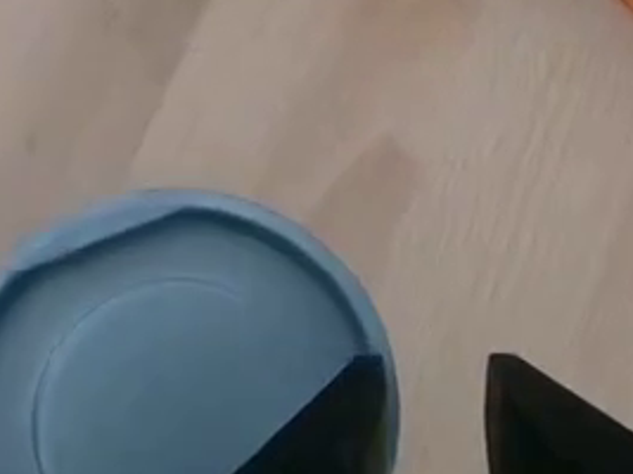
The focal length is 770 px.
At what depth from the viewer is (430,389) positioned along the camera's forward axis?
0.198 m

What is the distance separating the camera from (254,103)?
20.7 cm

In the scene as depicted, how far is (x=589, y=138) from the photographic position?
0.727 feet

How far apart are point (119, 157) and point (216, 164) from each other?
0.186ft

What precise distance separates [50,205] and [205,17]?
76mm

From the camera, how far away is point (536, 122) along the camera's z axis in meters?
0.220

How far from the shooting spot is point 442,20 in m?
0.222

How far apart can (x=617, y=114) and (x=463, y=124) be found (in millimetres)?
50

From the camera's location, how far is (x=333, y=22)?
216mm

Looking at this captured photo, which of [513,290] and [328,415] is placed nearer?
[328,415]

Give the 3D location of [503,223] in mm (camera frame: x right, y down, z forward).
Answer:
(52, -4, 211)

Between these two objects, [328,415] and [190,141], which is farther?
[190,141]

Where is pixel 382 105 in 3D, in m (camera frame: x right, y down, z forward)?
(0.019, -0.036, 0.213)

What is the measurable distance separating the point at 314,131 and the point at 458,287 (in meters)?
0.057

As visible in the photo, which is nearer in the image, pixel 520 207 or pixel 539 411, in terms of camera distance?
pixel 539 411

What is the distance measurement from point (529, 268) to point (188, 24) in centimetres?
13.7

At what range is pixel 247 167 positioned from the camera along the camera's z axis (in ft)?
0.664

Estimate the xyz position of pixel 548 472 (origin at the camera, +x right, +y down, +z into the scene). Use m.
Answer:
(0.024, 0.024, 0.076)

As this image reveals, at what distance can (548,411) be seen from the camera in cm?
8.3

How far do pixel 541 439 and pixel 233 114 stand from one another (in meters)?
0.146

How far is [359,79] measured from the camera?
0.699 feet
